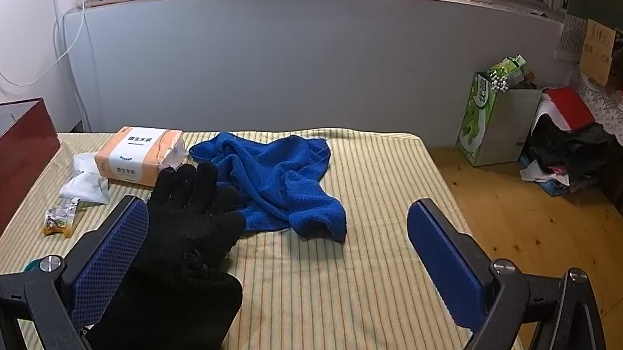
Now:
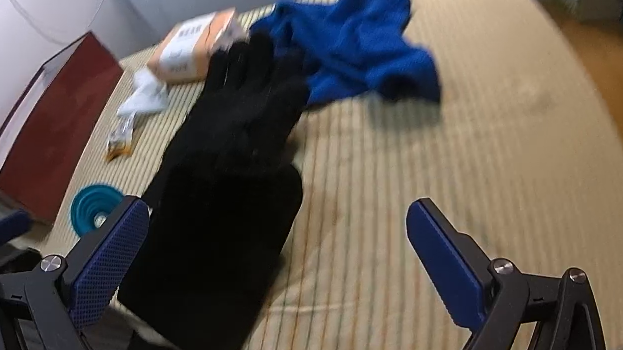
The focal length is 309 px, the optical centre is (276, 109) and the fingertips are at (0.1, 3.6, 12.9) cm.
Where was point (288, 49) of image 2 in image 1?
[227, 182]
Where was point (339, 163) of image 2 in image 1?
[264, 280]
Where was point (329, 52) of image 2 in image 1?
[260, 192]
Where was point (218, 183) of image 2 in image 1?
[181, 286]
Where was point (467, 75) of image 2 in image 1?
[368, 223]
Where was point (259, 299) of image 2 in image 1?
out of view
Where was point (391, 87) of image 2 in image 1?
[308, 229]
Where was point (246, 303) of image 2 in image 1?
out of view
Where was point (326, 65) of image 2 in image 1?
[257, 202]
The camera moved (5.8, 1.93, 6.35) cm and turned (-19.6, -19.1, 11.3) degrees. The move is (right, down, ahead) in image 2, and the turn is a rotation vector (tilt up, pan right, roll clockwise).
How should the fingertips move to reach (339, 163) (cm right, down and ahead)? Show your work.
In image 1: (264, 280)
Lens distortion: significant, but it mostly cancels in the depth
With the camera's turn undone = (264, 280) rotated by (19.6, 19.1, -11.3) degrees = (388, 155)
Parallax in x = 388 - 339 = 49 px
Pixels from centre = 388 - 276 = 112 px
Depth = (focal length · move right - pixels from centre · move ahead) / parallax = (309 · 5.8 - 112 · 6.35) / 49 = (1792.2 - 711.2) / 49 = 1081 / 49 = 22.1 cm
Right of the camera ≈ 4.7 cm
Down from the camera ≈ 3.9 cm
Offset = (right, down, depth) - fingertips = (4.7, 3.9, 22.1) - (0.1, 3.6, 12.9) = (4.6, 0.3, 9.2) cm
Between the fingers? no
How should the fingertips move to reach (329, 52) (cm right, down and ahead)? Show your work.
In image 1: (260, 192)
Lens distortion: small
With the camera's turn undone = (260, 192) rotated by (19.6, 19.1, -11.3) degrees = (371, 76)
Parallax in x = 371 - 329 = 42 px
Pixels from centre = 371 - 276 = 95 px
Depth = (focal length · move right - pixels from centre · move ahead) / parallax = (309 · 5.8 - 95 · 6.35) / 42 = (1792.2 - 603.25) / 42 = 1188.95 / 42 = 28.3 cm
Right of the camera ≈ 5.0 cm
Down from the camera ≈ -5.4 cm
Offset = (right, down, depth) - fingertips = (5.0, -5.4, 28.3) - (0.1, 3.6, 12.9) = (4.9, -9.0, 15.4) cm
Between the fingers? no
